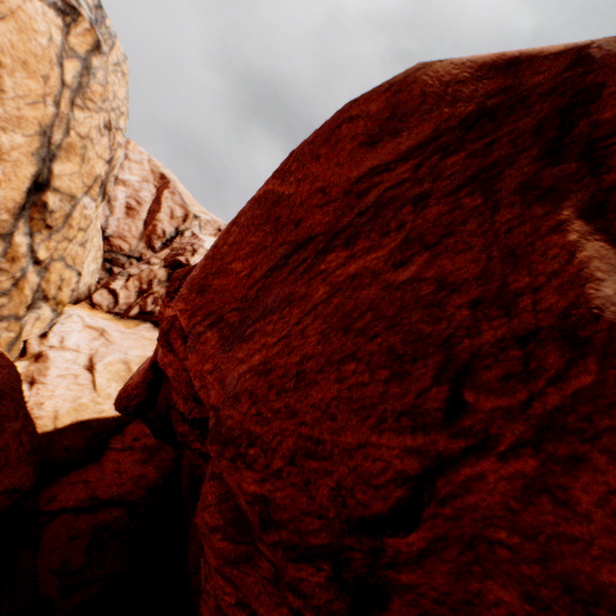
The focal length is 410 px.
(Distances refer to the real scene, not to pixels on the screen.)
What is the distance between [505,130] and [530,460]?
11.8 ft

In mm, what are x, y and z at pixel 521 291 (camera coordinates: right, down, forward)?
(1720, -120, 3417)

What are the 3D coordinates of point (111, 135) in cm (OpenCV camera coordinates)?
(-1134, -982, 2391)

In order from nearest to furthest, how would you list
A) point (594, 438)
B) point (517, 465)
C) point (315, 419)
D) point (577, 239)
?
1. point (594, 438)
2. point (517, 465)
3. point (577, 239)
4. point (315, 419)

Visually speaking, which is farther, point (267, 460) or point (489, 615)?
point (267, 460)

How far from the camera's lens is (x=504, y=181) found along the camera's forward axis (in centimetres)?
415

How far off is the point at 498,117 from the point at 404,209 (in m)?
1.61

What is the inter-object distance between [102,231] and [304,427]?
4003 cm

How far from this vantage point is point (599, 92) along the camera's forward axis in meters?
4.40

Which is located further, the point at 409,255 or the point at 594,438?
the point at 409,255

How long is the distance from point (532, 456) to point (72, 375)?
2301 centimetres

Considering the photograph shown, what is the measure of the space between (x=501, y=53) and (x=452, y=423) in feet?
15.1

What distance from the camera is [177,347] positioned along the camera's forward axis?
821cm

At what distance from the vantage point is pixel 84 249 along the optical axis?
2366 centimetres

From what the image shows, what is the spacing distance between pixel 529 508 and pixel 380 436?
1.18 metres

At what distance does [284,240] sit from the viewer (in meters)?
5.68

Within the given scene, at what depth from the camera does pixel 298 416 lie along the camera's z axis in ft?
13.5

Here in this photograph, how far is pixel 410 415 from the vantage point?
3.48 metres

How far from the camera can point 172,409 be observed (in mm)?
13106

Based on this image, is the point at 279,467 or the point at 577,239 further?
the point at 279,467

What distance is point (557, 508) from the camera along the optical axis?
109 inches

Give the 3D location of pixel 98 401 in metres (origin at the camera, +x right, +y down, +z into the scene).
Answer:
(-11.37, 5.10, 21.69)

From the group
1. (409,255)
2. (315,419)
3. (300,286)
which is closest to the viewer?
(315,419)
